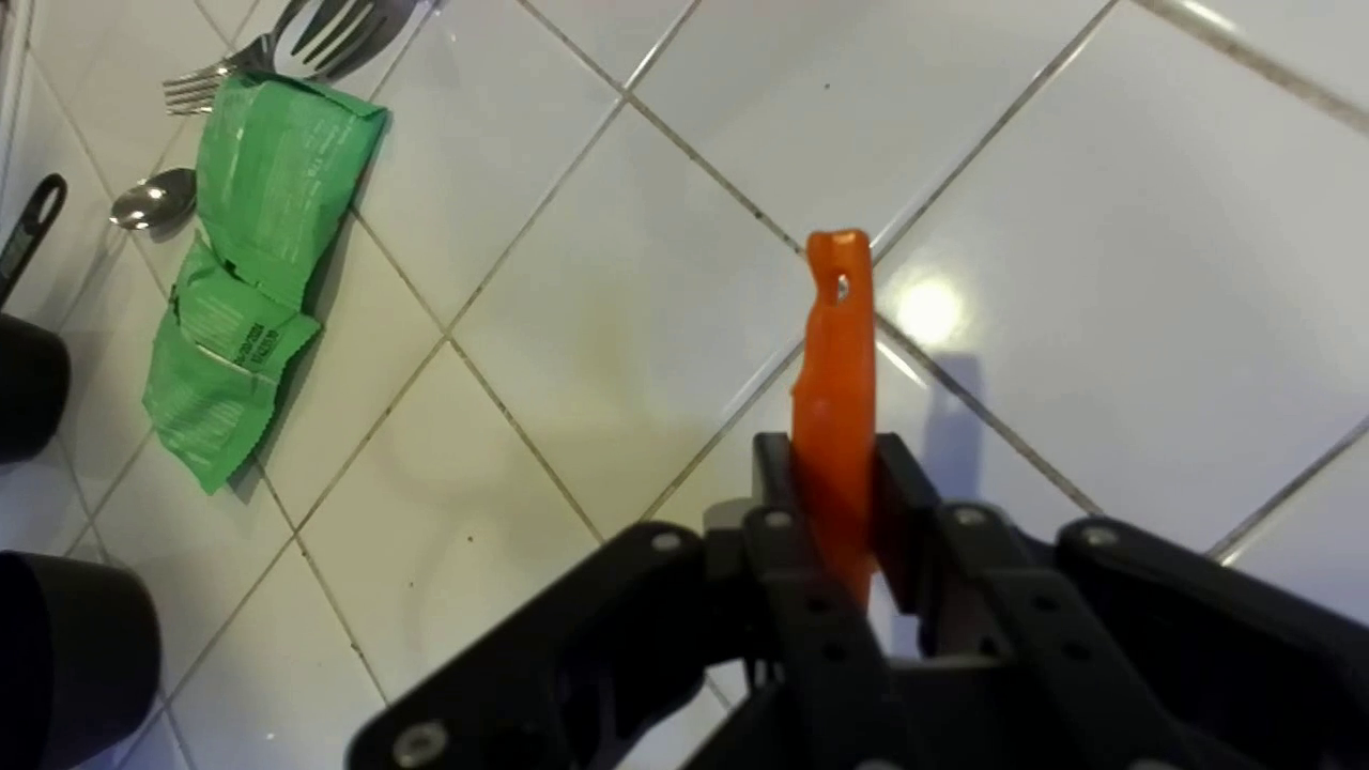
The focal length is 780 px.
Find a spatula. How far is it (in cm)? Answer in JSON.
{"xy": [837, 364], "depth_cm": 15.4}
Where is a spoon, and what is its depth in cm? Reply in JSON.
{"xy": [155, 200], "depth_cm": 38.3}
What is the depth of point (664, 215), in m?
0.265
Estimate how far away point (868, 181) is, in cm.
23.2
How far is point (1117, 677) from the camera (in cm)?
8.4
